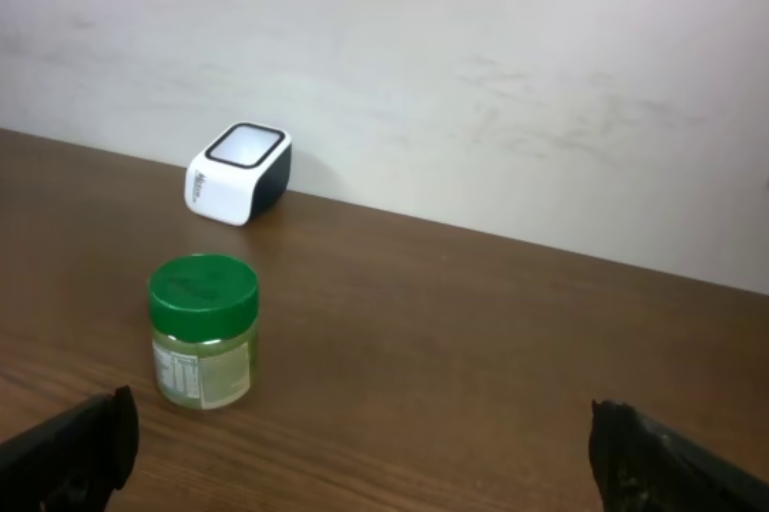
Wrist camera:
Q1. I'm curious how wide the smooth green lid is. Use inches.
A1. 2.4 inches

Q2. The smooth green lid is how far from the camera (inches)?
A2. 11.0 inches

